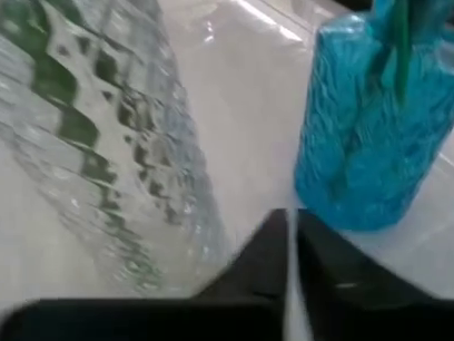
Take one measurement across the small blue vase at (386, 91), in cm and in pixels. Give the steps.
Real size ≈ 6.5 cm
Edges: (314, 51), (451, 127)
Size in pixels = √((451 - 314)² + (127 - 51)²) = 157 px
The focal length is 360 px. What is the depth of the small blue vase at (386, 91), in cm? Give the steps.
Depth = focal length · real size / size in pixels = 360 · 6.5 / 157 = 14.9 cm
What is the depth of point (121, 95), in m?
0.085
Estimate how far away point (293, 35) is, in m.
0.327
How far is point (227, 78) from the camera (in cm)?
27.2
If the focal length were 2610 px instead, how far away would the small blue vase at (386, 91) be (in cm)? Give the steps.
Depth = focal length · real size / size in pixels = 2610 · 6.5 / 157 = 108.1 cm
